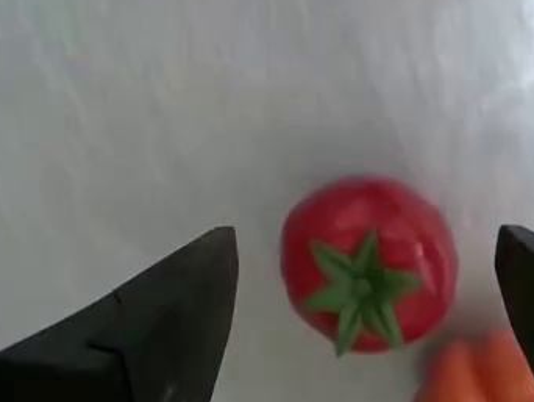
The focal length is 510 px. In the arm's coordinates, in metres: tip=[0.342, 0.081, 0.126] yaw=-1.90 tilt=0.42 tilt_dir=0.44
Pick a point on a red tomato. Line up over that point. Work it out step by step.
Red tomato: at (370, 263)
Spot straight below the gripper: (409, 204)
Offset right in the picture ≈ -0.011 m
Offset up in the picture ≈ -0.020 m
Picture right, in the arm's axes = (cos(yaw), sin(yaw)) = (cos(-1.90), sin(-1.90)) = (-0.323, -0.946)
Picture up, in the arm's axes = (-sin(yaw), cos(yaw)) = (0.946, -0.323)
Move = offset right * picture right + offset up * picture up = -0.011 * (-0.323, -0.946) + (-0.020) * (0.946, -0.323) = (-0.015, 0.017) m
Goal = tip + move = (0.342, 0.081) + (-0.015, 0.017) = (0.327, 0.098) m
Distance to move = sqrt((-0.015)^2 + 0.017^2) = 0.023 m
Already lined up (within 0.02 m)? 0.023 >= 0.02, so no
